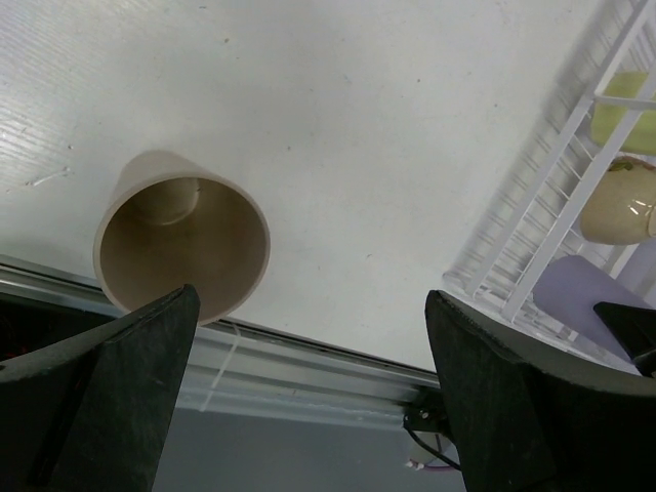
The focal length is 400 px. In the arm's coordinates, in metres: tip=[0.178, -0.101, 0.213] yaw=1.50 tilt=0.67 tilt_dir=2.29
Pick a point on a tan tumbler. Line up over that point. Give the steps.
Tan tumbler: at (178, 226)
Going straight down, the gripper lands at: (193, 175)
Offset right in the image ~ -0.017 m
Offset up in the image ~ -0.038 m
Image right, in the arm's axes = (cos(yaw), sin(yaw)) = (cos(1.50), sin(1.50)) = (0.071, 0.997)
Image up, in the arm's axes = (-sin(yaw), cos(yaw)) = (-0.997, 0.071)
Move = offset right * image right + offset up * image up = -0.017 * (0.071, 0.997) + (-0.038) * (-0.997, 0.071) = (0.037, -0.020) m
Goal = tip + move = (0.178, -0.101) + (0.037, -0.020) = (0.215, -0.121) m
Distance to move = sqrt(0.037**2 + (-0.020)**2) = 0.042 m
Already lined up (within 0.02 m)? 0.042 >= 0.02, so no
